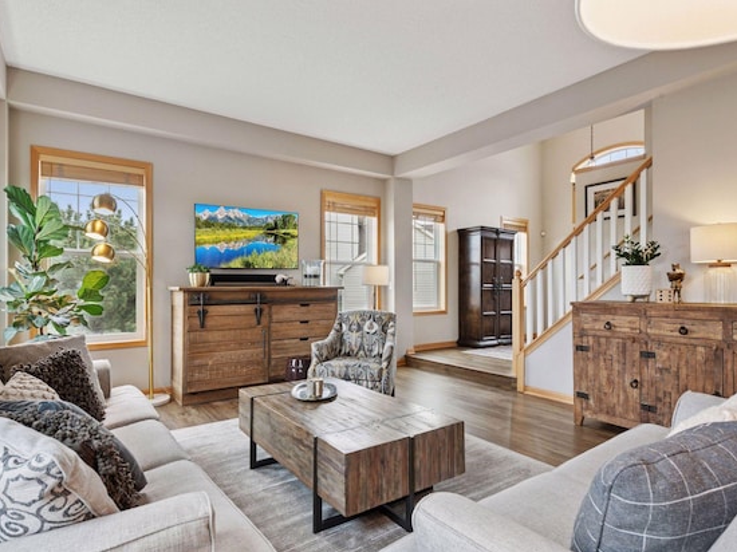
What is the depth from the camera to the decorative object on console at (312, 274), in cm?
528.5
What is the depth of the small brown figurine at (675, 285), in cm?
314.5
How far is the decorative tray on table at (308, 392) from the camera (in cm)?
270.1
